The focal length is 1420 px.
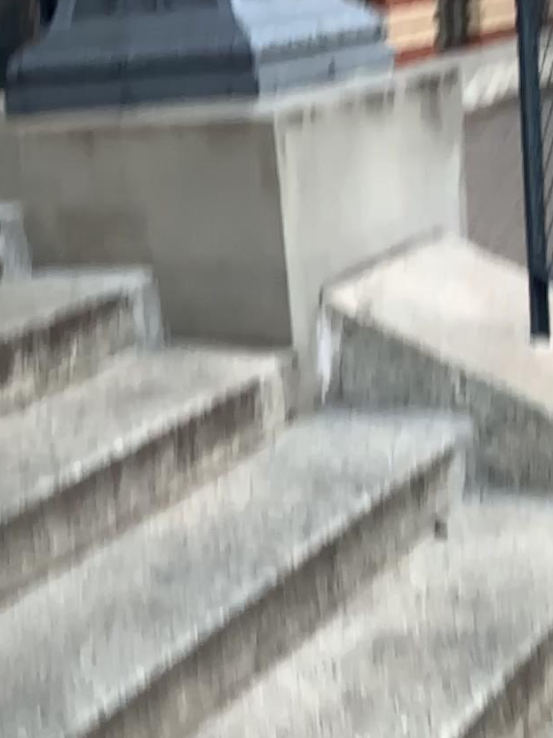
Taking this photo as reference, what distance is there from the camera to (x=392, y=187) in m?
3.06

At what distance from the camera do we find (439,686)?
199cm

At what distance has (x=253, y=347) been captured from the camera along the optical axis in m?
2.74

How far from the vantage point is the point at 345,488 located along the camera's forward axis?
2.37 metres

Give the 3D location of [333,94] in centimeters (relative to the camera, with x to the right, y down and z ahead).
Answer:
(11, -54, 281)

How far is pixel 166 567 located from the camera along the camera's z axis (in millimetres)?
2101

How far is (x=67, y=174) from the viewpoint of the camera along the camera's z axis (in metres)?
2.89

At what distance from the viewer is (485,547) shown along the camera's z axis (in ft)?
8.03

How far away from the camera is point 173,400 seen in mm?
2449

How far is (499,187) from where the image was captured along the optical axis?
10.5 ft

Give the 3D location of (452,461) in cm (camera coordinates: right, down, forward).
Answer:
(31, 16, 254)
